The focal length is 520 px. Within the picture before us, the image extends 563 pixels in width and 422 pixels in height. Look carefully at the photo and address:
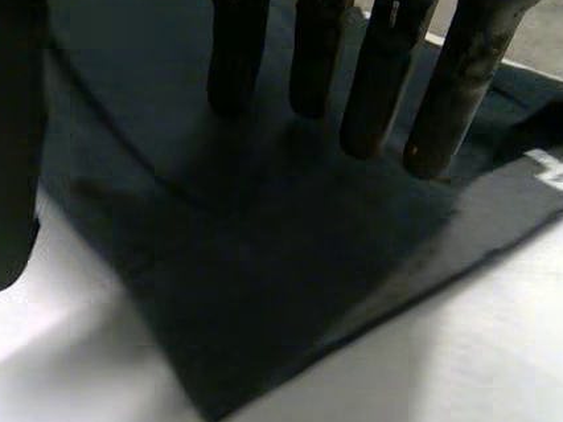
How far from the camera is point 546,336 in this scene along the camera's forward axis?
19.5 cm

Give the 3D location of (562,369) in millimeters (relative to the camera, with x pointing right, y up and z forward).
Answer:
(95, -54, 182)

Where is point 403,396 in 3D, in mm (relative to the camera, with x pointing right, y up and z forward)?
(35, -54, 153)

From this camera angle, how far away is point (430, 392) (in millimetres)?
157

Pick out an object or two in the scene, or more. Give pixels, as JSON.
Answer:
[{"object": "shorts", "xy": [266, 266]}]

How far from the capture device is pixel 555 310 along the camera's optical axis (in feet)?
0.688

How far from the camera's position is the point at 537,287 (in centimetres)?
21.9

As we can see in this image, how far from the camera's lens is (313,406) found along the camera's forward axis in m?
0.140

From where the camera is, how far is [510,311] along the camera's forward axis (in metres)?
0.202

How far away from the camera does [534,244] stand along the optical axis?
236mm

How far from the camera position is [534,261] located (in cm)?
23.1
